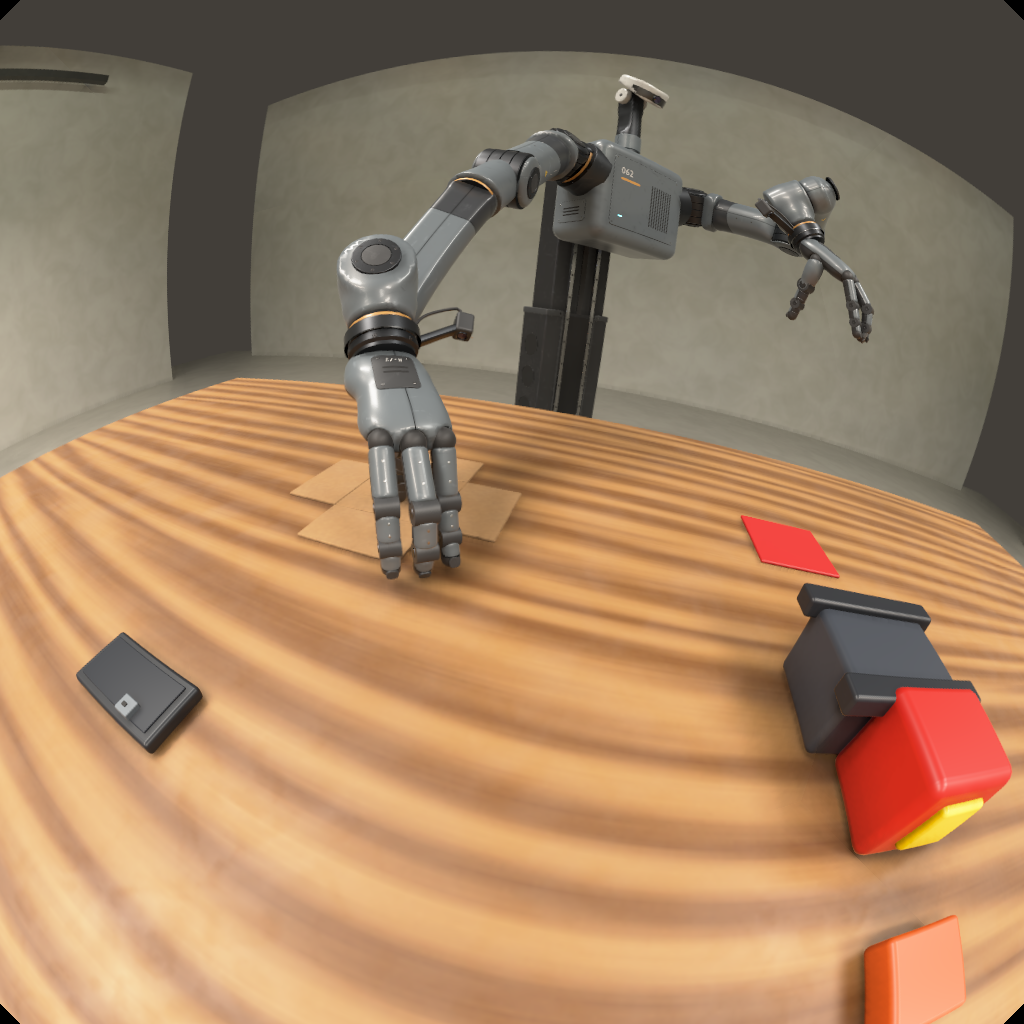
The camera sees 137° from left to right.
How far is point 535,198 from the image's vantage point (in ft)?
14.339

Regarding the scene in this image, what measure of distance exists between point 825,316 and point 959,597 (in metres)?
5.694

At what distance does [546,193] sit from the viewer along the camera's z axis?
0.896 meters

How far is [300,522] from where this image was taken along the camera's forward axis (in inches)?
13.91

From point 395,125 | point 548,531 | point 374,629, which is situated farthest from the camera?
point 395,125

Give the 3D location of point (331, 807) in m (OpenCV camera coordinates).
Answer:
(-0.081, 0.132, 0.147)

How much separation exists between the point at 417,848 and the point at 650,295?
5.561 m

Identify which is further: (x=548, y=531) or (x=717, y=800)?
(x=548, y=531)

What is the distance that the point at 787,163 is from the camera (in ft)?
10.721

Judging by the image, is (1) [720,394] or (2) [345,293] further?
(1) [720,394]

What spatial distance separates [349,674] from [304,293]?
23.699 feet

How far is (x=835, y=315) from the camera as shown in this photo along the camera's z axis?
3.984 m

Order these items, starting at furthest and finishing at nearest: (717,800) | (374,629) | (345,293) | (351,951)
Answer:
1. (345,293)
2. (374,629)
3. (717,800)
4. (351,951)

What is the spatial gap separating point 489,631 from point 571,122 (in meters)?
6.118

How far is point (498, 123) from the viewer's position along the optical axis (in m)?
3.942

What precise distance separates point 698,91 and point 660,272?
2.743 m

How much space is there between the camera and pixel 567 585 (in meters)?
0.315

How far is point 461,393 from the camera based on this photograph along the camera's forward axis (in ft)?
13.755

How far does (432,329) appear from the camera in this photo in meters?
5.483

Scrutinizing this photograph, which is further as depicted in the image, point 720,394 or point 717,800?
point 720,394

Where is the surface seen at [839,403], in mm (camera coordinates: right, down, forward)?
(4404, -1459, 4452)

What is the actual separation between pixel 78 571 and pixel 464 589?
1.158ft

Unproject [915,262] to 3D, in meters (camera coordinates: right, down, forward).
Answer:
(5.445, -3.367, 3.191)
